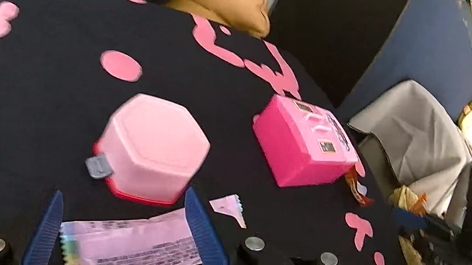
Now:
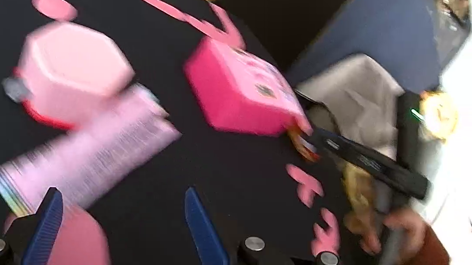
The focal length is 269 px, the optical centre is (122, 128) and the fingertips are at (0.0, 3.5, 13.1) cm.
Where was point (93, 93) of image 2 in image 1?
[178, 175]
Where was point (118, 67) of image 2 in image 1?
[197, 143]
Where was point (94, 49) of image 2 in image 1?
[173, 125]
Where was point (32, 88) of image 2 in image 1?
[114, 167]
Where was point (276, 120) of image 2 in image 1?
[336, 172]
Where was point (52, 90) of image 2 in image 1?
[136, 171]
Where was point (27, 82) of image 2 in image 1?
[108, 160]
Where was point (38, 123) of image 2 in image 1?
[120, 199]
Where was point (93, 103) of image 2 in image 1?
[177, 183]
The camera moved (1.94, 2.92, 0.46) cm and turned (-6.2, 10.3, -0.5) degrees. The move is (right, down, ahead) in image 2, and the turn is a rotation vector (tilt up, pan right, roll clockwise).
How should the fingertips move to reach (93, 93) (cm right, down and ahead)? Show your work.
Same point in image 1: (178, 175)
Lens distortion: small
With the camera's turn undone = (178, 175) rotated by (6.2, -10.3, 0.5) degrees = (128, 145)
Disparity in y = 145 - 93 = 52 px
Pixels from centre = 145 - 128 = 17 px
Depth = (focal length * move down - pixels from centre * move ahead) / disparity = (269 * 2.92 - 17 * 0.46) / 52 = (785.48 - 7.82) / 52 = 777.66 / 52 = 15.0 cm
Right of the camera = (x - centre x) * depth / focal length = (93 - 122) * 15.0 / 269 = -1.6 cm
Down from the camera = (y - centre y) * depth / focal length = (93 - 128) * 15.0 / 269 = -2.0 cm
From the fingertips = (right, down, depth) - fingertips = (-1.6, -2.0, 15.0) - (0.0, 3.5, 13.1) = (-1.6, -5.5, 1.9) cm
Is that point where the fingertips would close? no
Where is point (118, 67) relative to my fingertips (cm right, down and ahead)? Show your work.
Same point in image 1: (197, 143)
Lens distortion: small
With the camera's turn undone = (197, 143) rotated by (6.2, -10.3, 0.5) degrees = (147, 114)
Disparity in y = 114 - 67 = 47 px
Pixels from centre = 114 - 128 = -14 px
Depth = (focal length * move down - pixels from centre * move ahead) / disparity = (269 * 2.92 - (-14) * 0.46) / 47 = (785.48 - (-6.44)) / 47 = 791.92 / 47 = 16.8 cm
Right of the camera = (x - centre x) * depth / focal length = (118 - 122) * 16.8 / 269 = -0.2 cm
Down from the camera = (y - centre y) * depth / focal length = (67 - 128) * 16.8 / 269 = -3.8 cm
From the fingertips = (right, down, depth) - fingertips = (-0.2, -3.8, 16.8) - (0.0, 3.5, 13.1) = (-0.2, -7.3, 3.7) cm
Is that point where the fingertips would close? no
